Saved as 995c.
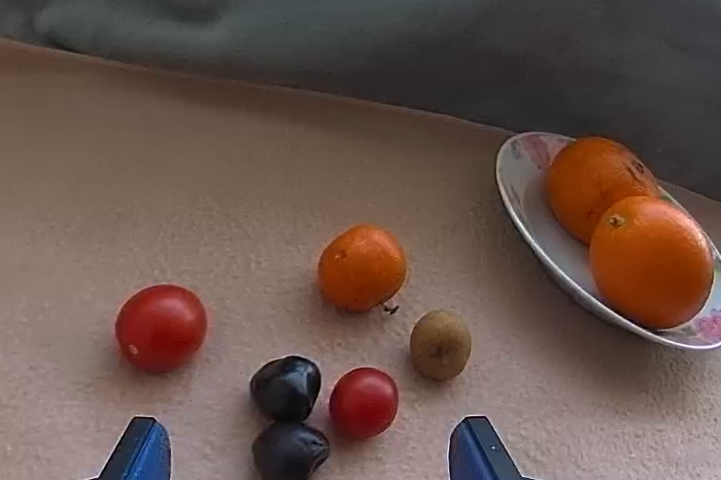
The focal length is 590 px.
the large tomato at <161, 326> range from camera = 19 centimeters
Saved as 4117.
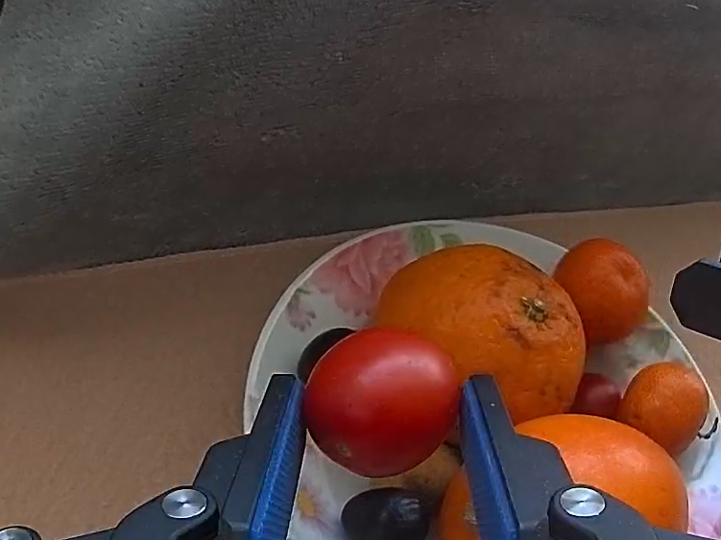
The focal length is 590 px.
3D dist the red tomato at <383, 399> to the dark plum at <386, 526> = 6 centimeters
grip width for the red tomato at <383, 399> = 3 centimeters
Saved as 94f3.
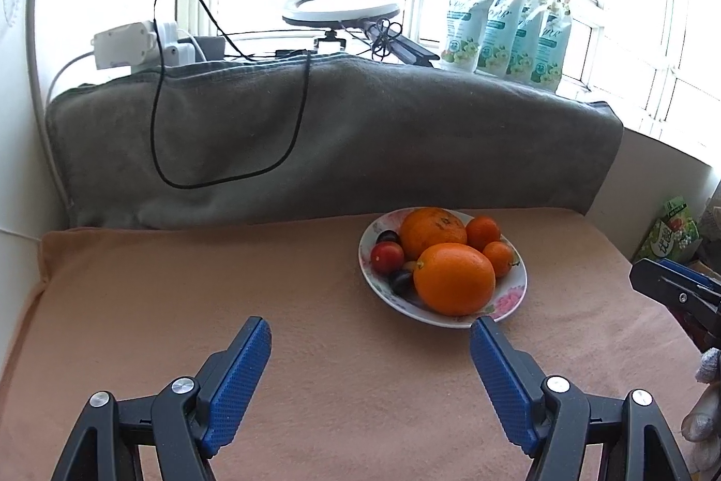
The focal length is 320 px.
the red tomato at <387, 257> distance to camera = 30 centimeters
